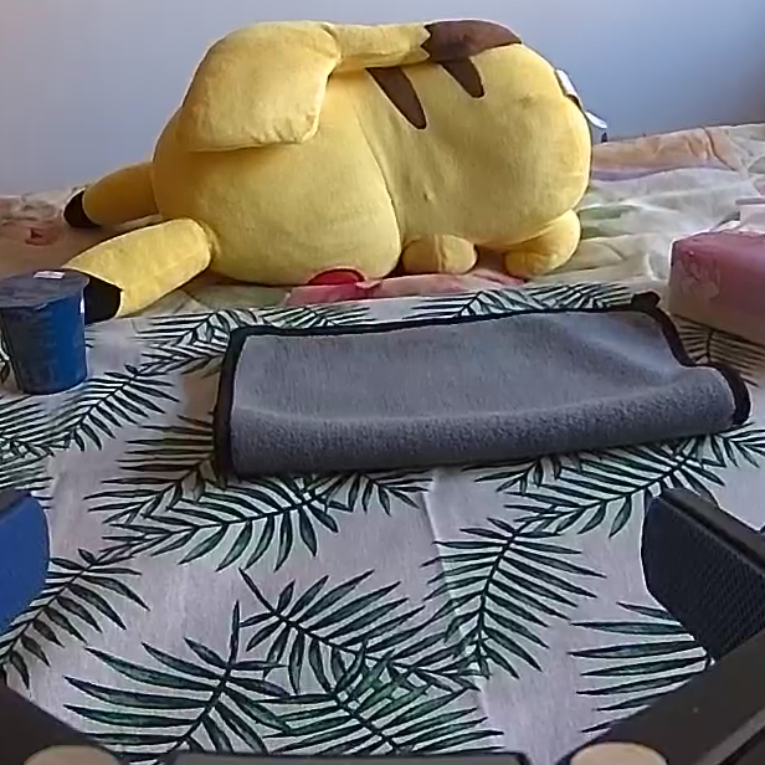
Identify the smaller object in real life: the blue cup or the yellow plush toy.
the blue cup

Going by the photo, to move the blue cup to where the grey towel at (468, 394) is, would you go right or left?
right

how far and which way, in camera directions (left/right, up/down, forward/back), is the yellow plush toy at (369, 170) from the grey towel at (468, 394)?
52 mm left / 156 mm up / 236 mm forward

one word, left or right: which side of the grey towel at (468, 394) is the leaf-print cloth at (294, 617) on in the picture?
left

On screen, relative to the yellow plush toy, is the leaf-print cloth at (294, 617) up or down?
down

